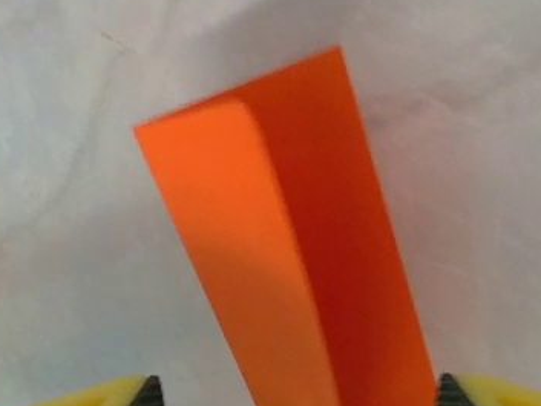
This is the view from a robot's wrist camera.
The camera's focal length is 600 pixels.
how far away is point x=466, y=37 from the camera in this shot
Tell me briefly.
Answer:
The camera depth at point x=466, y=37 is 198 mm.
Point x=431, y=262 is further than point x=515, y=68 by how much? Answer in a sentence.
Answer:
With point x=515, y=68 set to zero depth, point x=431, y=262 sits at 35 mm.
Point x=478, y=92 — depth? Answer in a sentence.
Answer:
The estimated depth of point x=478, y=92 from the camera is 198 mm.
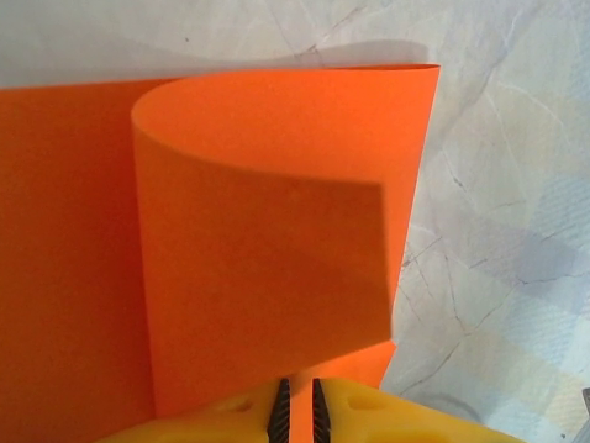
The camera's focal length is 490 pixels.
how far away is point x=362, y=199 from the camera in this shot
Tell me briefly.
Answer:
The camera depth at point x=362, y=199 is 85 mm.
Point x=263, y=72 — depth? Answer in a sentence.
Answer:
The estimated depth of point x=263, y=72 from the camera is 65 mm.
